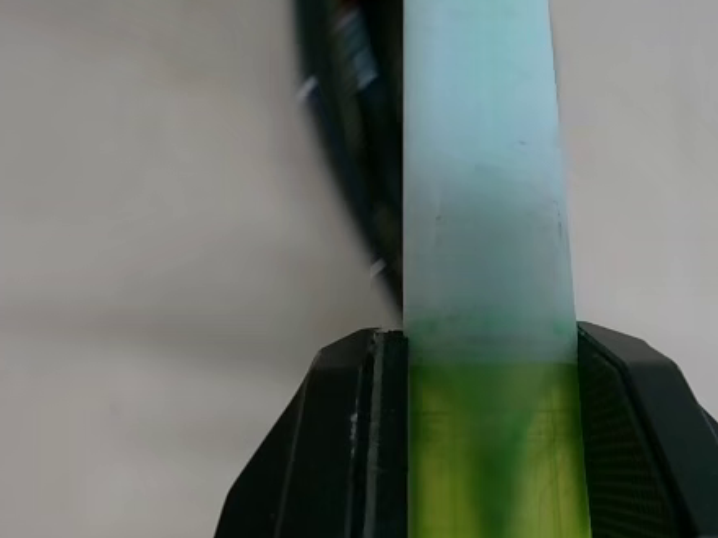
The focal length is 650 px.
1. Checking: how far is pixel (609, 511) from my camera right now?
3 inches.
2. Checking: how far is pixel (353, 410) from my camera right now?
3 inches.
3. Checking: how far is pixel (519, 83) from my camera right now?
4 inches.
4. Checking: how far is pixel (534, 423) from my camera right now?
3 inches.
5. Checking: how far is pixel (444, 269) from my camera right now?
4 inches.
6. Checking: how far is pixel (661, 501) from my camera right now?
2 inches.
